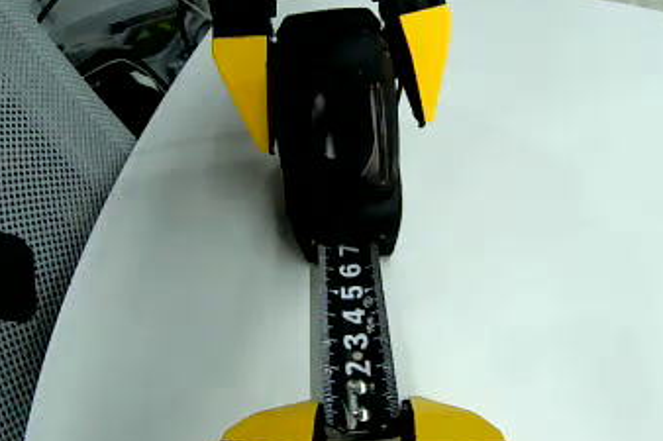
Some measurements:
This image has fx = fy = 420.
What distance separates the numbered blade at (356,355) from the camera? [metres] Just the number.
0.128
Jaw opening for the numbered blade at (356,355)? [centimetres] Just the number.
2.2
